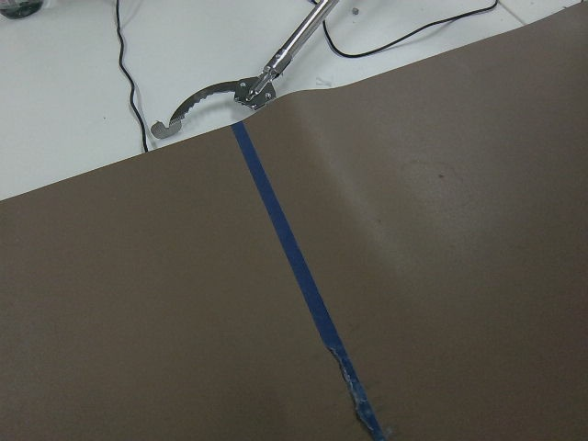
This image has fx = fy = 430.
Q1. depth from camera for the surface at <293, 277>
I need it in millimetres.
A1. It's 279 millimetres away.

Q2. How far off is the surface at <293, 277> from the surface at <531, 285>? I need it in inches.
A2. Estimated: 5.8 inches.

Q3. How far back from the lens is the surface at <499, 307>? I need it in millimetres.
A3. 256 millimetres.

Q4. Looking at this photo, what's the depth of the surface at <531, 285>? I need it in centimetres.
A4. Roughly 26.1 centimetres.

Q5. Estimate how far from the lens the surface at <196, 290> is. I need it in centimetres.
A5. Approximately 28.0 centimetres.

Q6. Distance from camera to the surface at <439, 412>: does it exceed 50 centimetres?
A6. no

